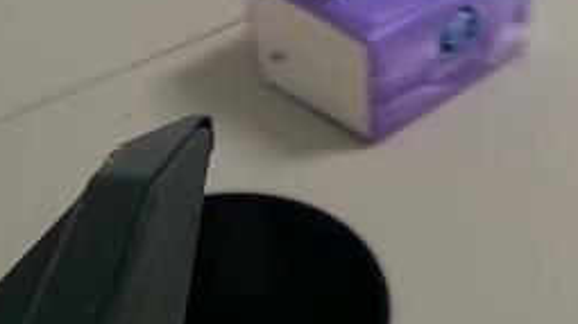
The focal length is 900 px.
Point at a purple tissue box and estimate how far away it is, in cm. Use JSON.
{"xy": [372, 55], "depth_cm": 40.8}
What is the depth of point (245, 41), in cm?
52.2
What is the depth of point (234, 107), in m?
0.47
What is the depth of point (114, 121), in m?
0.46
